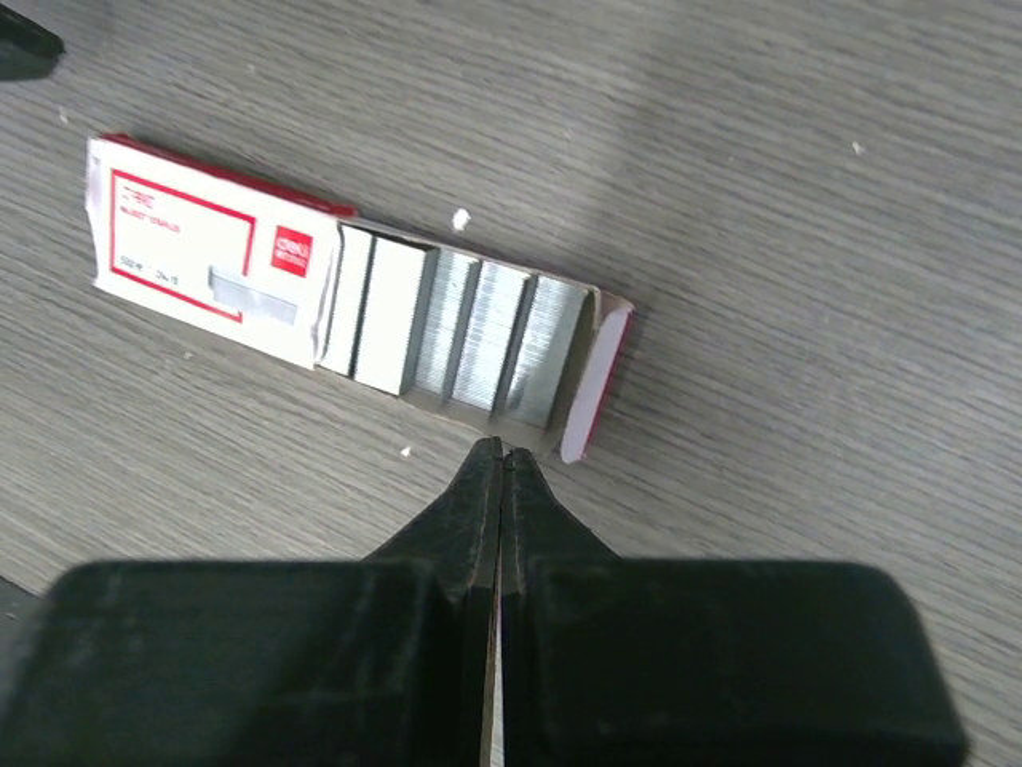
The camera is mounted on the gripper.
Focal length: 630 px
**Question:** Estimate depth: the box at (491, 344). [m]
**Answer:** roughly 0.148 meters

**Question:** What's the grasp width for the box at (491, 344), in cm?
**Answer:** roughly 3.8 centimeters

